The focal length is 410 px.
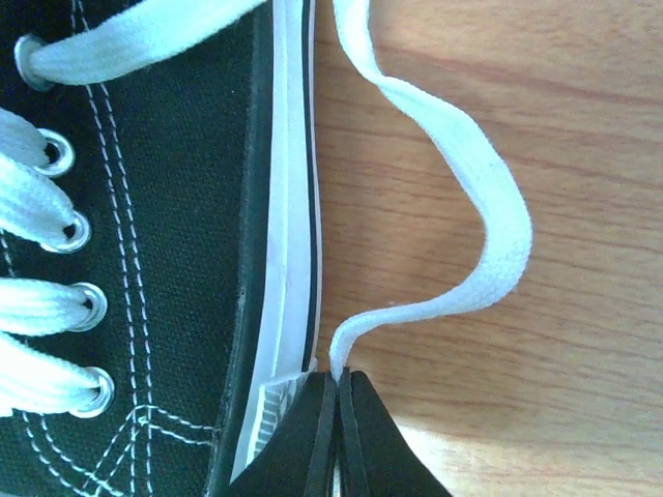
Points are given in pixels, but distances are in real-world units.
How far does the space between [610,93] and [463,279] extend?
5.4 cm

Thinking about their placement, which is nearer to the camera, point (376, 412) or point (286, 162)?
point (376, 412)

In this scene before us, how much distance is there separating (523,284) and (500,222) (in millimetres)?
16

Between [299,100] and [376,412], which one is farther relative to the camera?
[299,100]

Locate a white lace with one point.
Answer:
(487, 207)

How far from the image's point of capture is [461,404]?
0.347 ft

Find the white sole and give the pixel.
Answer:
[293, 228]

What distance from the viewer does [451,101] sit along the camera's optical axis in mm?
100

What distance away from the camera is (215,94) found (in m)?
0.097

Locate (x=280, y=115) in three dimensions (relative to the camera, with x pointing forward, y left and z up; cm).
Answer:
(9.2, 1.2, 3.0)

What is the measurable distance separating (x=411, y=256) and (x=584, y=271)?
0.041 metres

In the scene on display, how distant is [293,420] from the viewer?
6.6cm

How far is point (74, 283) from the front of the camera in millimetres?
103

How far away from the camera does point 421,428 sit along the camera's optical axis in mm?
109

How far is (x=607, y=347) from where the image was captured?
3.79 inches

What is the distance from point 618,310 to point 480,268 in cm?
3.3

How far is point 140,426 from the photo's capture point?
0.341 feet

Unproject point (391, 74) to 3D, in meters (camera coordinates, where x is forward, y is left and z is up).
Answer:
(0.103, -0.015, 0.044)
